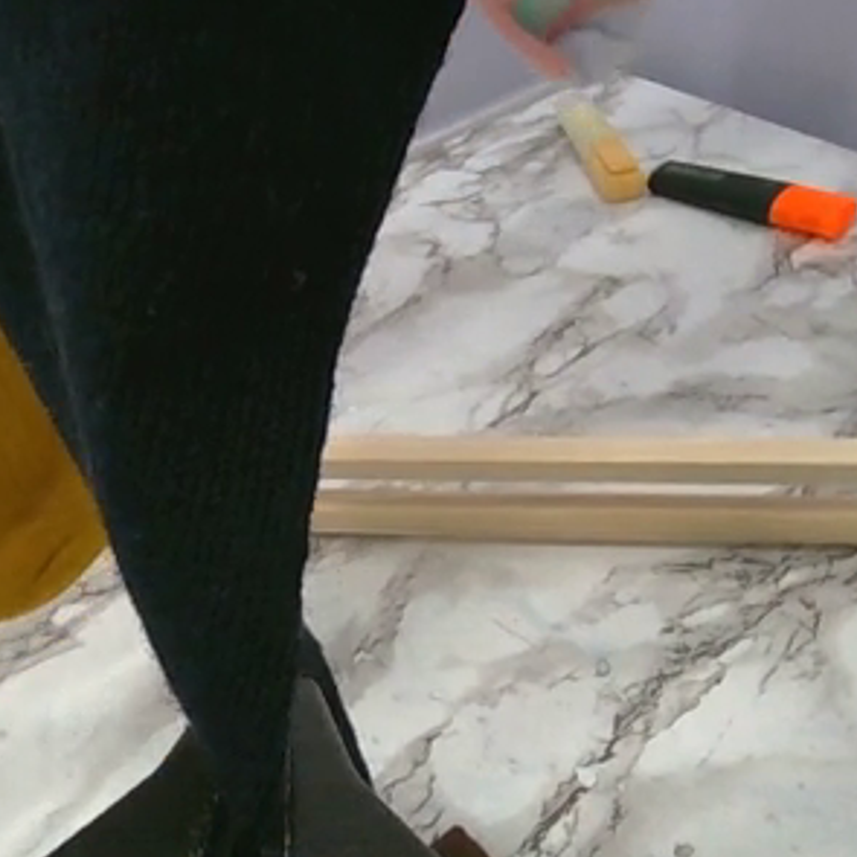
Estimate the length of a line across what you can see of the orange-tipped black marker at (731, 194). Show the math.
True span ≈ 10.8 cm
Endpoints: (649, 178), (854, 220)
Span in the image = √((854 - 649)² + (220 - 178)²) = 209 px
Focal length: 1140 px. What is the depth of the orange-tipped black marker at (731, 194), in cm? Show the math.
Depth = focal length × true span / span in the image = 1140 × 10.8 / 209 = 58.9 cm
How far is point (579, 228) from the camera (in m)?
0.59
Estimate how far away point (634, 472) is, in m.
0.40
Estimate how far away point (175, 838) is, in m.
0.09
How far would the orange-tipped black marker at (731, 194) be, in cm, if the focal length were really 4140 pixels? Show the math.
Depth = focal length × true span / span in the image = 4140 × 10.8 / 209 = 213.9 cm
